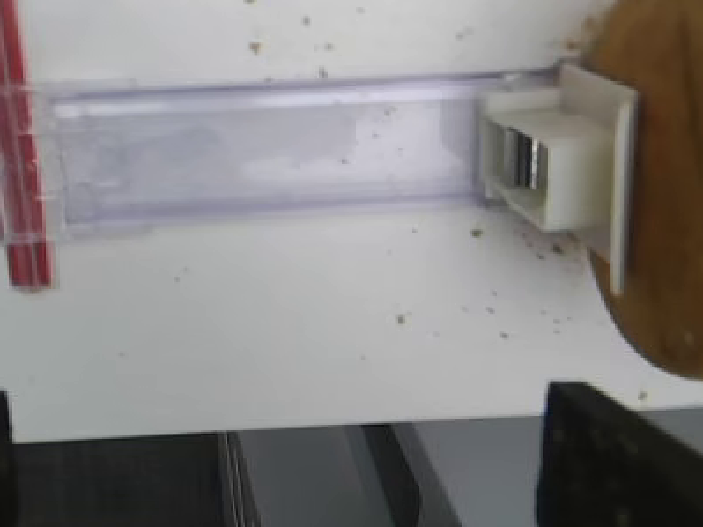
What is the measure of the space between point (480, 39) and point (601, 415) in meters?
0.13

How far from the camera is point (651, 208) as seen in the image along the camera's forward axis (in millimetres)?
178

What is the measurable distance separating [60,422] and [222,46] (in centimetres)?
11.3

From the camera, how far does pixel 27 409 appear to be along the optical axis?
0.768 feet

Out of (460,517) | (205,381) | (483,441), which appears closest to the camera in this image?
(205,381)

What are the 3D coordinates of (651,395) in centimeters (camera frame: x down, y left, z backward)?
(3.9, -8.7, -26.4)

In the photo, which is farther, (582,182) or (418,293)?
(418,293)

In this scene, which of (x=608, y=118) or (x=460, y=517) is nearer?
(x=608, y=118)

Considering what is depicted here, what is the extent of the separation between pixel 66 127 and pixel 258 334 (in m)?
0.07

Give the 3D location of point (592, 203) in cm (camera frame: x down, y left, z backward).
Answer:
(-1.2, -5.0, -18.4)

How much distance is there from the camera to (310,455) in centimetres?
71.0

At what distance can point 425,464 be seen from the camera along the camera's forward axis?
55.4 centimetres

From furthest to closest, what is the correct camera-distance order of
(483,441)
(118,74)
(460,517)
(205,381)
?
(483,441) → (460,517) → (205,381) → (118,74)

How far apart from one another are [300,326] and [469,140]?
0.221 ft

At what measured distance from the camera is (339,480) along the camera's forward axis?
690 mm

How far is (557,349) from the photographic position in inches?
9.96

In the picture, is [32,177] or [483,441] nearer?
[32,177]

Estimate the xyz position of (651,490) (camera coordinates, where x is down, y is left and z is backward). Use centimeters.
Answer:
(2.4, -3.1, -9.4)

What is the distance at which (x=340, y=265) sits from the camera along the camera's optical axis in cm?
23.3

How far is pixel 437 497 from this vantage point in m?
0.54

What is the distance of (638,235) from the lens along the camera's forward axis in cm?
18.3

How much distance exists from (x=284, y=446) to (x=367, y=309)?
50.4cm

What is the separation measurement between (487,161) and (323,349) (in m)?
0.07
